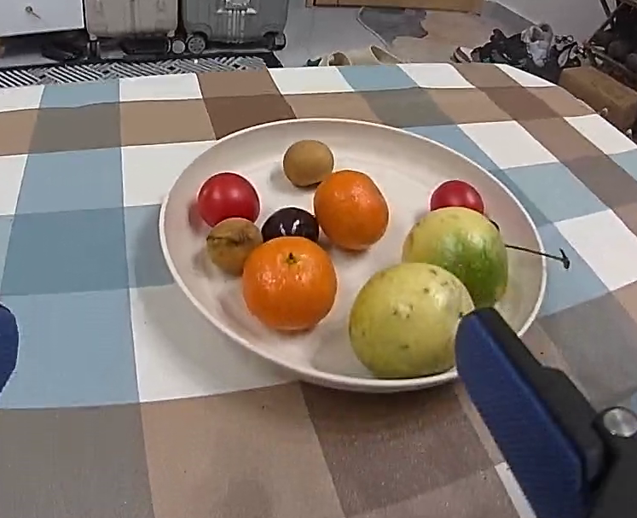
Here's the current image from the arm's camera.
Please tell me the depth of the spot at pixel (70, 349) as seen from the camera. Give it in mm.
Around 245 mm.
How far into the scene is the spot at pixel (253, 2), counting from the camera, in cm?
165.8 cm, roughly.
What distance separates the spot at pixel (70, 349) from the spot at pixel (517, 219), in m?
That's roughly 0.277 m.
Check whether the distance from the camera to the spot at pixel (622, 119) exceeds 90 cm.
yes
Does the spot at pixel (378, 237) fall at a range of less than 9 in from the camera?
no
